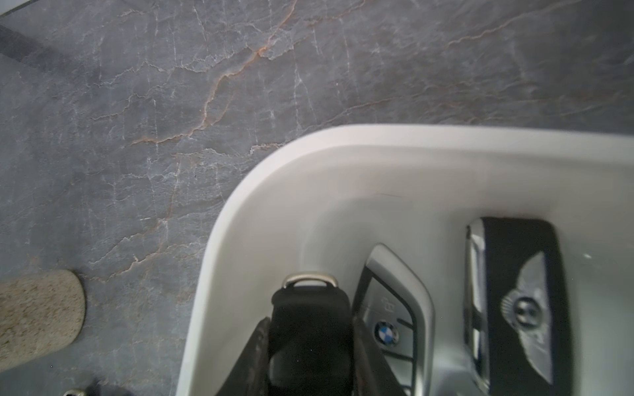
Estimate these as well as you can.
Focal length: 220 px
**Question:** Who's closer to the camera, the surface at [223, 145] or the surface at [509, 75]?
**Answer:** The surface at [509, 75].

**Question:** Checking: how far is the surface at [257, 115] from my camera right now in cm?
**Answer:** 15.4 cm.

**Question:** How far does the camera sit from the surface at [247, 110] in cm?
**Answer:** 15.7 cm.

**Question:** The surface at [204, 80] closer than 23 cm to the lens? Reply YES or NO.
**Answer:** YES.

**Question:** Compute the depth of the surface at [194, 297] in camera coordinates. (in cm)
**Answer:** 15.7 cm.

